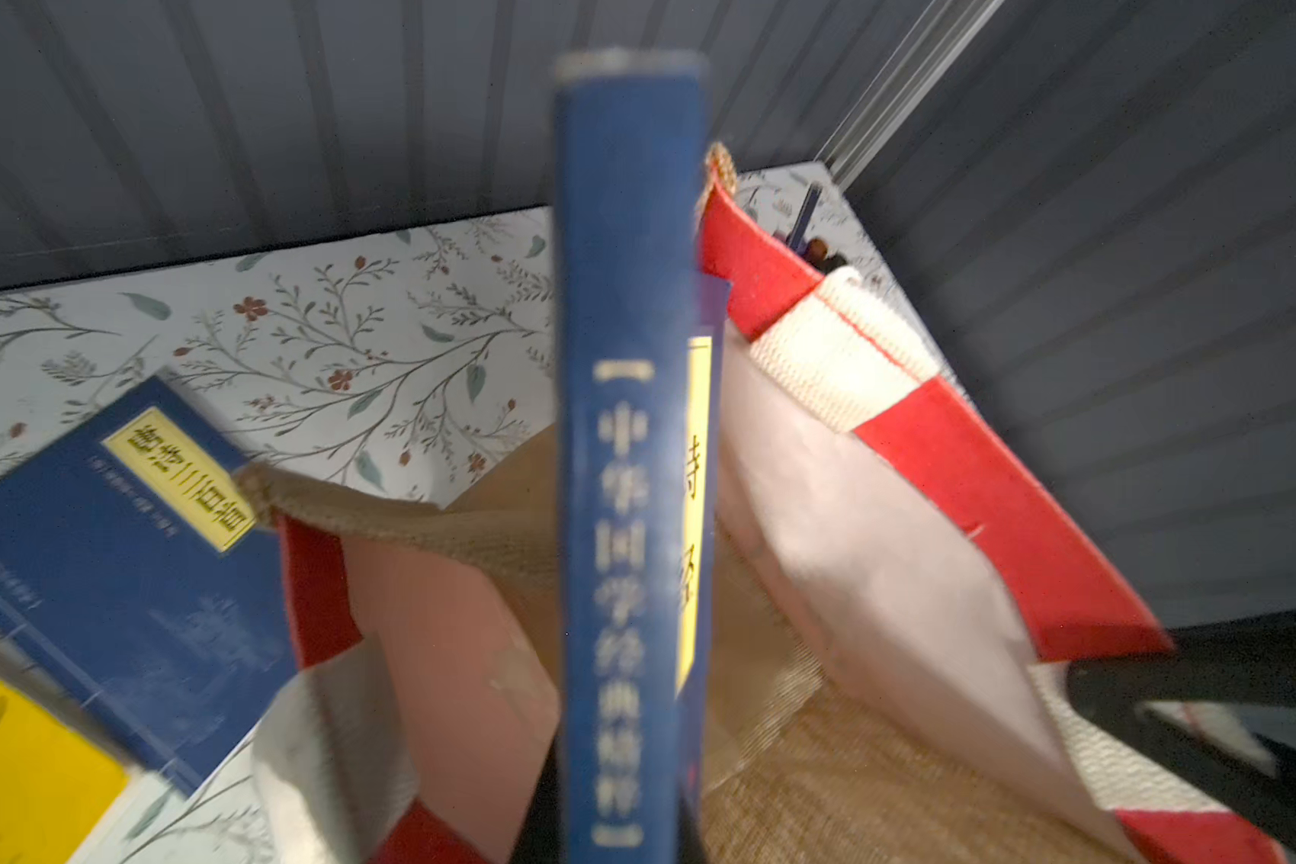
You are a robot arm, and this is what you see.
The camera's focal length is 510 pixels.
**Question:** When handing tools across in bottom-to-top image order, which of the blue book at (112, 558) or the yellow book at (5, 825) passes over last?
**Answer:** the blue book

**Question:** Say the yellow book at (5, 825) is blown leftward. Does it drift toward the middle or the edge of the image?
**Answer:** the edge

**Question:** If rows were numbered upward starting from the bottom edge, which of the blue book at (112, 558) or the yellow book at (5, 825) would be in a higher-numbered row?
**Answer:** the blue book

